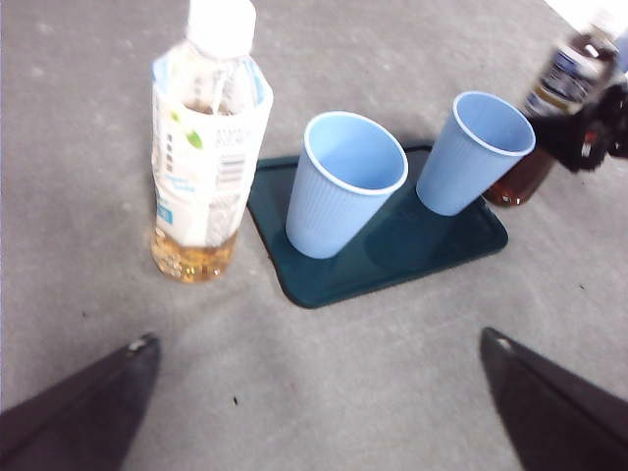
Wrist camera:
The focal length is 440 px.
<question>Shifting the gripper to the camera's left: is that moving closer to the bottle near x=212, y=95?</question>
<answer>Yes</answer>
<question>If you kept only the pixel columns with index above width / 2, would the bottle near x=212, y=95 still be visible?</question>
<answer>No</answer>
